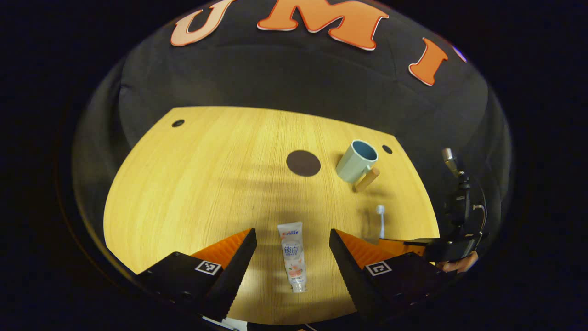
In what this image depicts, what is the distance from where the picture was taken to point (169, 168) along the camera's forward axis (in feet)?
1.041

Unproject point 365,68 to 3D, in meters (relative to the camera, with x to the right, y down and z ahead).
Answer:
(0.261, -0.412, 0.365)

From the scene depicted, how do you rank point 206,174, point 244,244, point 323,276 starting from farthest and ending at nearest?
point 206,174 > point 323,276 > point 244,244

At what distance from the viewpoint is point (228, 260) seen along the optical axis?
79mm

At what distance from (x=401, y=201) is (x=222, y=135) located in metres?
0.669

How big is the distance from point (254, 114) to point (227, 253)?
0.576 m

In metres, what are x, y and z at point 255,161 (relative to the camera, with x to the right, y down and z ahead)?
(-0.107, -0.025, 0.405)

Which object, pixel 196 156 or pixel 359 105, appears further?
pixel 359 105

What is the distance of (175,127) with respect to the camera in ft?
1.391

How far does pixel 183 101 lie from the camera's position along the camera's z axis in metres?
0.505

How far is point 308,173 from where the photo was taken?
40.8cm

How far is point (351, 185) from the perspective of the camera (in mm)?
407

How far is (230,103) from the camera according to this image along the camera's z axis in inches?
21.52

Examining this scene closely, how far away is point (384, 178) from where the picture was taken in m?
0.454

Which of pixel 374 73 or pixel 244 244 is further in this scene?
pixel 374 73

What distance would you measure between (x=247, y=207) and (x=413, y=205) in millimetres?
562

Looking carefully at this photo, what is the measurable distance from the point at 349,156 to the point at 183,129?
1.897ft

